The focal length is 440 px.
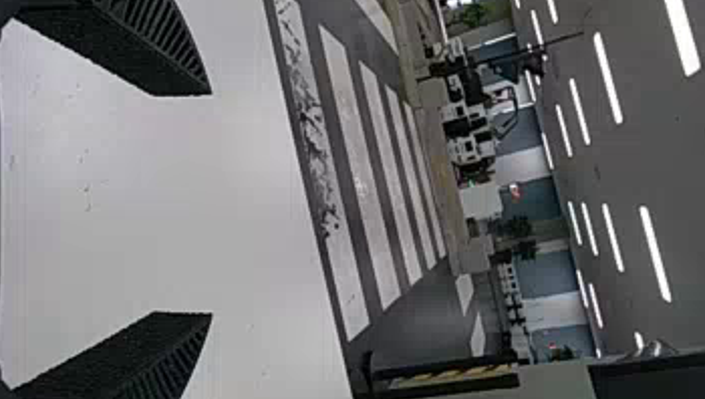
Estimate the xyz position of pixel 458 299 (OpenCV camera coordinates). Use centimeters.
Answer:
(157.4, 148.3, 644.8)

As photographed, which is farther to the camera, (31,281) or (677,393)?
(677,393)

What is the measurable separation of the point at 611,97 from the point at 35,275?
6.698 metres

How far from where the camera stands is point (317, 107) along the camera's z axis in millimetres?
2967

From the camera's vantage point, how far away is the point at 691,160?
12.762ft

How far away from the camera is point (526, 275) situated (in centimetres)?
1109.7

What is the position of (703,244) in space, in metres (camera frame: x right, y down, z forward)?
(3.368, 0.435, 4.054)

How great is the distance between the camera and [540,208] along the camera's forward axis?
36.089 feet

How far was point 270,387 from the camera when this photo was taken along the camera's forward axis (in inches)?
19.74

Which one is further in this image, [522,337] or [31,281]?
[522,337]

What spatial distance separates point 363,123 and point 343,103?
44.6 cm

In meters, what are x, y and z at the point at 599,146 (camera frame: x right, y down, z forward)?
(4.126, -0.893, 7.163)

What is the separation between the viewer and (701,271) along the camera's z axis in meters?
4.231

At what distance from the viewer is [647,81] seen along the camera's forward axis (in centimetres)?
449.2

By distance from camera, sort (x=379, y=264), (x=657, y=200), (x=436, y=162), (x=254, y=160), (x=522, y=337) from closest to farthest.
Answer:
(x=254, y=160) → (x=379, y=264) → (x=657, y=200) → (x=436, y=162) → (x=522, y=337)

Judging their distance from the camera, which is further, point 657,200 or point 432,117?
point 432,117

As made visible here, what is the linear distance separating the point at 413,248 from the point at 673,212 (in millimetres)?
2879

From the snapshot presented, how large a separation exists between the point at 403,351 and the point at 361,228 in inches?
42.62

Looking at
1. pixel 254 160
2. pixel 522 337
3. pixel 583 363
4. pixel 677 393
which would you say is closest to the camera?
pixel 254 160

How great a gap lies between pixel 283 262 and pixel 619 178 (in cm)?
712.9

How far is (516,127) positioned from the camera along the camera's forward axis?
11148 millimetres

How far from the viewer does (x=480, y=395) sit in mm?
2544

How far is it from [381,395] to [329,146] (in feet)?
5.223
